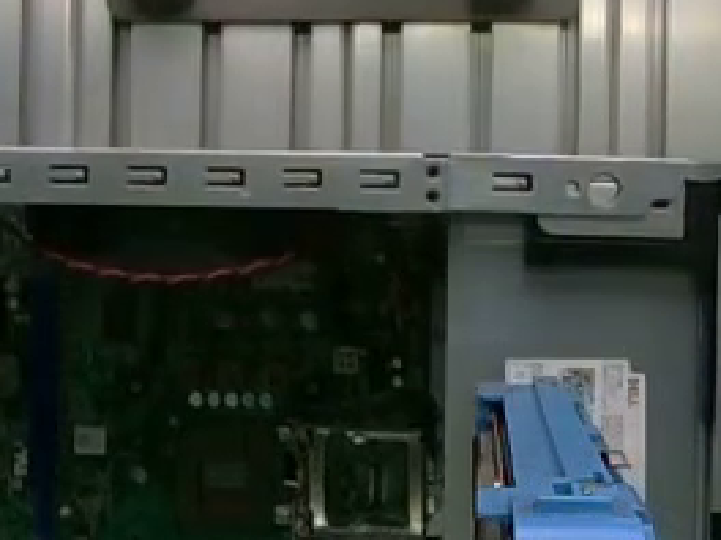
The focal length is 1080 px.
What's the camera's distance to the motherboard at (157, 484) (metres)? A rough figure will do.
0.48
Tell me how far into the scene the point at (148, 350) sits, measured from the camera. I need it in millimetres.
478
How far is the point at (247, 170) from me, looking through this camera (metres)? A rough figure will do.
0.31
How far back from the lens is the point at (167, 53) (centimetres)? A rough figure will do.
49
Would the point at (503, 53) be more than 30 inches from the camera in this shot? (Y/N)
N
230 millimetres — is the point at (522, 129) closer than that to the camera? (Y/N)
N
